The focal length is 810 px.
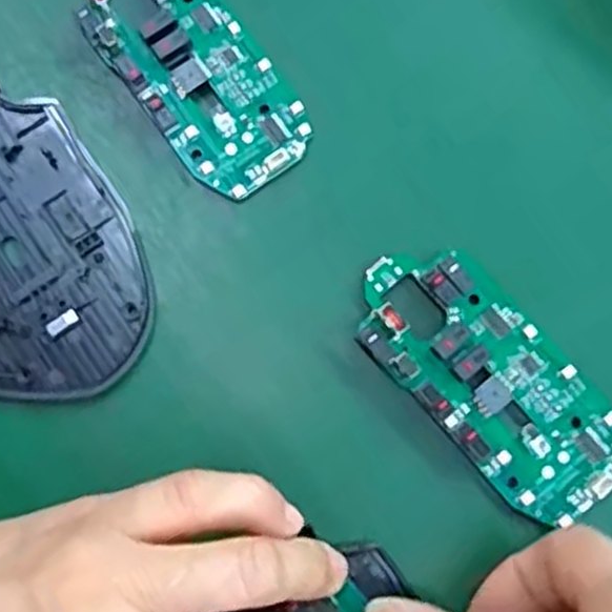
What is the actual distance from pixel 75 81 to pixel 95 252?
0.210 feet

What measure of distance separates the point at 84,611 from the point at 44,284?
111mm

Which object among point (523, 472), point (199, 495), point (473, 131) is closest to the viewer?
point (199, 495)

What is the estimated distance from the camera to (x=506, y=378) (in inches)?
10.37

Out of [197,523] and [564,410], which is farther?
[564,410]

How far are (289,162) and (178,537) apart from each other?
0.129 metres

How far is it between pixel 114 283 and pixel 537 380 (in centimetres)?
14.1

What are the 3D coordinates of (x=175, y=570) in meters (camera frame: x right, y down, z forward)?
(-0.032, 0.064, 0.200)

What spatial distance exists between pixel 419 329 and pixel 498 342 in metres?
0.026

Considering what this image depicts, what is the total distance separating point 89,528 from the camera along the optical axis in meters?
0.208

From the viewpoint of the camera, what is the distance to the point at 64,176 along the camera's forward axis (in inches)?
10.68

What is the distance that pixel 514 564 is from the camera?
247 mm

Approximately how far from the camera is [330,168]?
0.505 metres

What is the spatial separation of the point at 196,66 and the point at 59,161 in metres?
0.057

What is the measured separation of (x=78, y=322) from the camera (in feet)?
0.858

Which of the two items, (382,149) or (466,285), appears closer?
(466,285)

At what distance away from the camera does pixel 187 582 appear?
7.83 inches

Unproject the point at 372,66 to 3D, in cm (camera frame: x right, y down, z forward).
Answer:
(3.9, -13.9, 46.5)

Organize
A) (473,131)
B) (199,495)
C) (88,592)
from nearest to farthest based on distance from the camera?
(88,592), (199,495), (473,131)

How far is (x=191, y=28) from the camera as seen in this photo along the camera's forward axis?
28.0 cm

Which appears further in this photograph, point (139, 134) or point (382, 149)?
point (382, 149)

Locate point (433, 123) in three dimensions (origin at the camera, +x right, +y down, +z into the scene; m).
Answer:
(0.077, -0.110, 0.488)

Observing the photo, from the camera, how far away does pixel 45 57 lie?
0.918 feet
